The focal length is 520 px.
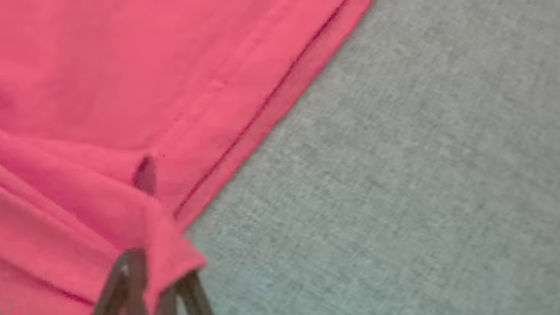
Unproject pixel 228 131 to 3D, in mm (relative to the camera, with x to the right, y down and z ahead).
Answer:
(-14, -7, 145)

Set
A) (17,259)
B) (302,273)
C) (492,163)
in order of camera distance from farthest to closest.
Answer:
(492,163) → (302,273) → (17,259)

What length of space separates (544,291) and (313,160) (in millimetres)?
68

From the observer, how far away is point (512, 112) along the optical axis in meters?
0.17

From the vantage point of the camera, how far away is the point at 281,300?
0.445 ft

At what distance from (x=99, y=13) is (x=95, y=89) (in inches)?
0.98

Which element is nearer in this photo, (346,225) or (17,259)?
(17,259)

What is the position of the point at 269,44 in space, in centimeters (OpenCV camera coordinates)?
(-0.4, -3.2, 15.6)

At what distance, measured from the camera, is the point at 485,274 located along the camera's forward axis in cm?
15.0

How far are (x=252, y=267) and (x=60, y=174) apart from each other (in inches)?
2.16

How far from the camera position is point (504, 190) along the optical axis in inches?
6.27

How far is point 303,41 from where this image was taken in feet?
0.52

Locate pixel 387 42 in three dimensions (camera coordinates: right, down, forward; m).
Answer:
(0.029, -0.033, 0.168)

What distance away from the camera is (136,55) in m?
0.15

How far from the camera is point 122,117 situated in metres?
0.14

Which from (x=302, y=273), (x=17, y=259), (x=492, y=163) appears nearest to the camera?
(x=17, y=259)

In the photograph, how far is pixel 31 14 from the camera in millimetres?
146

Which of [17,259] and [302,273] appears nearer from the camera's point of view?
[17,259]

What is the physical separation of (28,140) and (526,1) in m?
0.15

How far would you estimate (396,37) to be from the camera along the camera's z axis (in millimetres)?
170

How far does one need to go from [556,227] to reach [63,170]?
131 mm

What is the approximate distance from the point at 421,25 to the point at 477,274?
0.242 feet

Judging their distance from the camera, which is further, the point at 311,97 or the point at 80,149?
the point at 311,97
